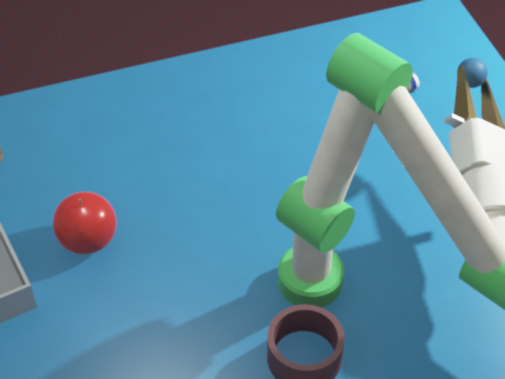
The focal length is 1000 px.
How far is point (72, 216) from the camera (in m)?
1.272
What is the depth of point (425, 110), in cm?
149.6
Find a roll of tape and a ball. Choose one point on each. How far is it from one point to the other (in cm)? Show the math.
Roll of tape: at (306, 323), depth: about 123.3 cm
Ball: at (474, 71), depth: about 129.8 cm
Gap in the image plane: about 38.6 cm
Depth gap = 129.8 - 123.3 = 6.5 cm
Total distance = sqrt(gap in the image plane^2 + depth gap^2) = sqrt(38.6^2 + 6.5^2) = 39.1 cm
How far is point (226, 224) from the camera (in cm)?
135.6
